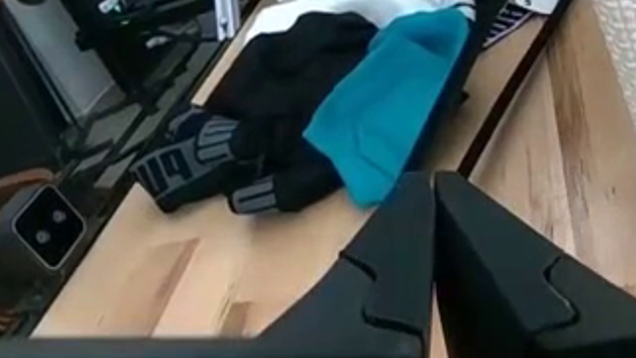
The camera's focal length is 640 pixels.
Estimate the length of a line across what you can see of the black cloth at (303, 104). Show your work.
Actual size ≈ 15.5 cm
Edges: (220, 192), (375, 29)
Apparent size = √((375 - 220)² + (192 - 29)²) = 225 px
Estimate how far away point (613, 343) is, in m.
0.043
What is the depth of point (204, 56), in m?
0.676
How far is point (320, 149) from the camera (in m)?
0.380
